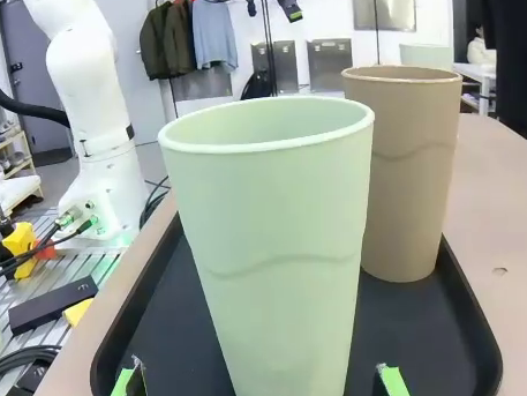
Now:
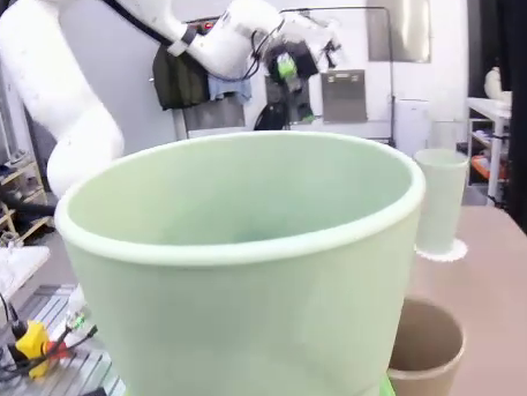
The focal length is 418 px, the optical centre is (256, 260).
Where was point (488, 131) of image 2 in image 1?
[474, 93]
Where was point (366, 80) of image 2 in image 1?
[352, 48]
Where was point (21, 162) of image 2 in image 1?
[9, 131]
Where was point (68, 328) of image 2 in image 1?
[57, 225]
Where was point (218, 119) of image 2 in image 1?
[205, 89]
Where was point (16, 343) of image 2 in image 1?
[3, 240]
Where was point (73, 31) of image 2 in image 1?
hidden
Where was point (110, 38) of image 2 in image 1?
hidden
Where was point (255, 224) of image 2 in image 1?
out of view
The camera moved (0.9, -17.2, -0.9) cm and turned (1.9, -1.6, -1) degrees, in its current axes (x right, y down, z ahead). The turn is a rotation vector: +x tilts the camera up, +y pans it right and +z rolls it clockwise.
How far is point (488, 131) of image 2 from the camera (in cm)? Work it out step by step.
In image 1: (474, 93)
Lens distortion: too large to triangulate
Estimated depth ≈ 272.5 cm
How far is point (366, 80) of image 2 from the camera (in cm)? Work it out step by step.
In image 1: (352, 48)
Lens distortion: too large to triangulate
Estimated depth ≈ 352.1 cm
